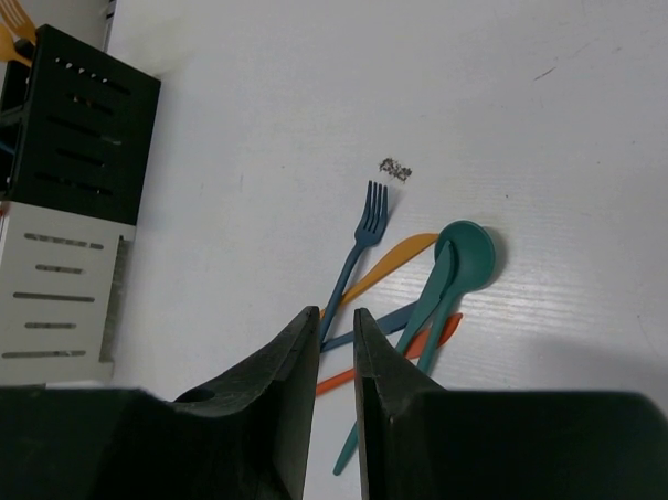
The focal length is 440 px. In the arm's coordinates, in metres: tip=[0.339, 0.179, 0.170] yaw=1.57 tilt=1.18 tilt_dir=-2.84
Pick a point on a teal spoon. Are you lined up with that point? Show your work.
Teal spoon: pixel (446, 265)
Where the gripper would land if lowered straight down: (489, 333)
Offset right in the picture ≈ -0.021 m
Offset up in the picture ≈ 0.043 m
Picture right, in the arm's axes = (cos(yaw), sin(yaw)) = (cos(1.57), sin(1.57)) = (0.001, 1.000)
Picture up, in the arm's axes = (-sin(yaw), cos(yaw)) = (-1.000, 0.001)
Move = offset right × picture right + offset up × picture up = -0.021 × (0.001, 1.000) + 0.043 × (-1.000, 0.001) = (-0.043, -0.021) m
Target = tip + move = (0.339, 0.179) + (-0.043, -0.021) = (0.296, 0.158) m
Distance to move = √((-0.043)² + (-0.021)²) = 0.048 m
Lined up (within 0.02 m)? 0.048 ≥ 0.02, so no
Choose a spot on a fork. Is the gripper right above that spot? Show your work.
Fork: pixel (375, 215)
Where the gripper would land if lowered straight down: (489, 333)
Offset right in the picture ≈ -0.078 m
Offset up in the picture ≈ 0.089 m
Picture right, in the arm's axes = (cos(yaw), sin(yaw)) = (cos(1.57), sin(1.57)) = (0.001, 1.000)
Picture up, in the arm's axes = (-sin(yaw), cos(yaw)) = (-1.000, 0.001)
Move = offset right × picture right + offset up × picture up = -0.078 × (0.001, 1.000) + 0.089 × (-1.000, 0.001) = (-0.089, -0.078) m
Target = tip + move = (0.339, 0.179) + (-0.089, -0.078) = (0.250, 0.101) m
Distance to move = √((-0.089)² + (-0.078)²) = 0.118 m
Lined up (within 0.02 m)? 0.118 ≥ 0.02, so no
